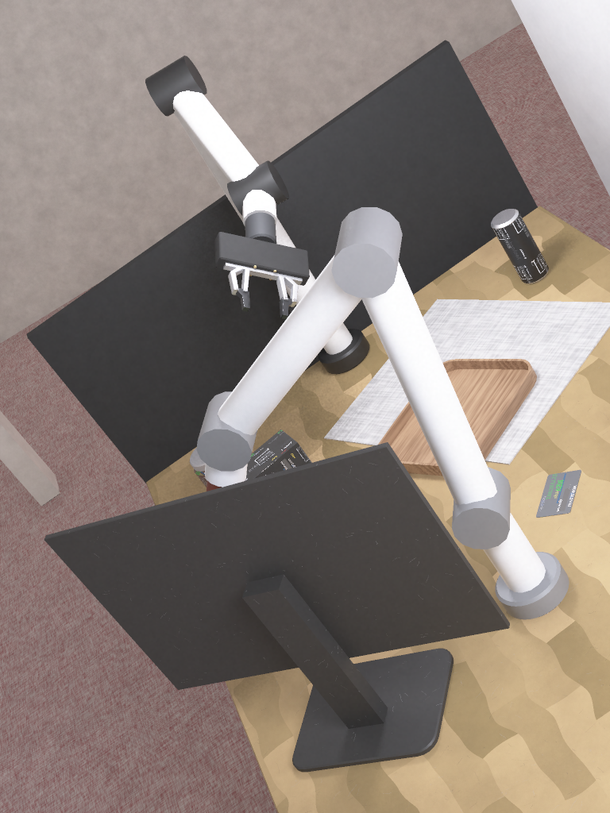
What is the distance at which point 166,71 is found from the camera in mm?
2327

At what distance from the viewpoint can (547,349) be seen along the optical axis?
226.6 centimetres

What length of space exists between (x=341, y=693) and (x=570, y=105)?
1281 millimetres

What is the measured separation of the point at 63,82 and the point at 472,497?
12.847 ft

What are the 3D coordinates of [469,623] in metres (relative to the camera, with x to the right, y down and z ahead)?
(0.200, 0.264, 1.677)

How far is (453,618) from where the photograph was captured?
167.8cm

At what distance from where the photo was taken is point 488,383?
2278 mm

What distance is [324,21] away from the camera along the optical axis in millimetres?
5249

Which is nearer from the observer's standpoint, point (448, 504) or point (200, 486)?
point (448, 504)

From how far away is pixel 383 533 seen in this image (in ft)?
5.272

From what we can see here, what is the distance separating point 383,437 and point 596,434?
388 mm

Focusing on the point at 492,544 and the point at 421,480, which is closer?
the point at 492,544

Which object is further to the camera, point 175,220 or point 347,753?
point 175,220

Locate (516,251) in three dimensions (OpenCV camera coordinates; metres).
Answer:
(0.368, -0.270, 2.405)

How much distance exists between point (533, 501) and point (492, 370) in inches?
14.07

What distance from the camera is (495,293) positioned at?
2.490 metres

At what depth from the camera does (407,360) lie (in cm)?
160.8
